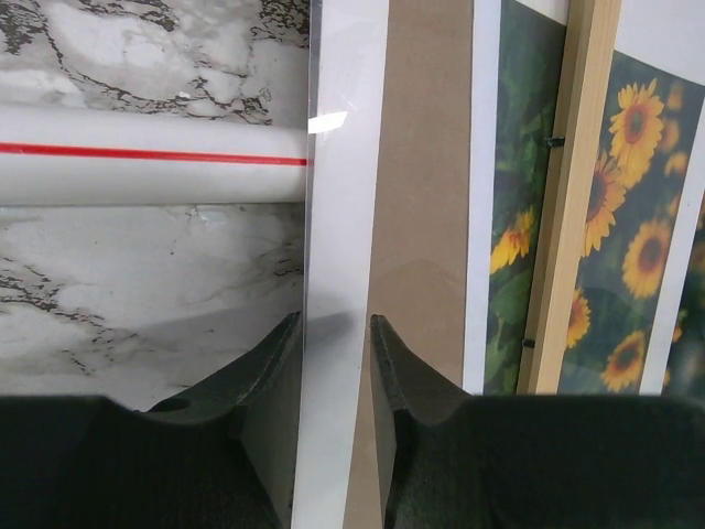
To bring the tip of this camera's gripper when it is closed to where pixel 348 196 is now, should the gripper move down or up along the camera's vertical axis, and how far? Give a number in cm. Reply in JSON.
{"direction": "up", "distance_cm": 4.2}

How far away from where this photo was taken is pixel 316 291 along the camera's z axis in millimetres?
141

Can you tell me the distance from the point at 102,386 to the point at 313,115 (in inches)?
4.28

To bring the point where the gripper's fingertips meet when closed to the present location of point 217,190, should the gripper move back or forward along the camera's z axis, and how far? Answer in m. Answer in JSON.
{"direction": "back", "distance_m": 0.020}

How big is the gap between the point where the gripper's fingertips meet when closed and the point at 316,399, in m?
0.029

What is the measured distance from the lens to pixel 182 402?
7.5cm

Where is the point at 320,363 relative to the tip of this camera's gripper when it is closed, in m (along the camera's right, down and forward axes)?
(-0.006, 0.014, 0.002)

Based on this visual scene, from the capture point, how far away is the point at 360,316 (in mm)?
153

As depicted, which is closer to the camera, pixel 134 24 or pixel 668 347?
pixel 134 24

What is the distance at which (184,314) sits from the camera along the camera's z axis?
15.0cm

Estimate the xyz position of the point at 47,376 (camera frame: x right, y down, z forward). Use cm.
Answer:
(-9.3, 3.2, 12.9)

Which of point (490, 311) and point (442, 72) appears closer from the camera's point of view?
point (442, 72)

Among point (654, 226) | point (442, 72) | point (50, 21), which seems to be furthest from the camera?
point (654, 226)

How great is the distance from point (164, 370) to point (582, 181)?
19.5cm

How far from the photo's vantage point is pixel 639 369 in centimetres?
29.8

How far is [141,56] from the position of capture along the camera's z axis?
13.2 centimetres

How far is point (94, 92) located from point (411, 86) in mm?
97

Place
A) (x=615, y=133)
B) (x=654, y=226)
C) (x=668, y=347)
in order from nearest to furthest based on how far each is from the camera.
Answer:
(x=615, y=133)
(x=654, y=226)
(x=668, y=347)

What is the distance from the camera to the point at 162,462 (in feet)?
0.153

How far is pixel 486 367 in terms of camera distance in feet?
0.672

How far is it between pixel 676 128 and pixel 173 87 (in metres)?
0.277

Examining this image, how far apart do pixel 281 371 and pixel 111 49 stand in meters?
0.110

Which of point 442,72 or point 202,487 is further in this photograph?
point 442,72

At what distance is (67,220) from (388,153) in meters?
0.100

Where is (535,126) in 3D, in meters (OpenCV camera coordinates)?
(0.078, -0.062, 0.186)

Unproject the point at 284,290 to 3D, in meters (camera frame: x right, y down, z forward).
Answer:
(-0.028, 0.008, 0.171)

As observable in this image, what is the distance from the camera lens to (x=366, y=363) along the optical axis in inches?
6.36
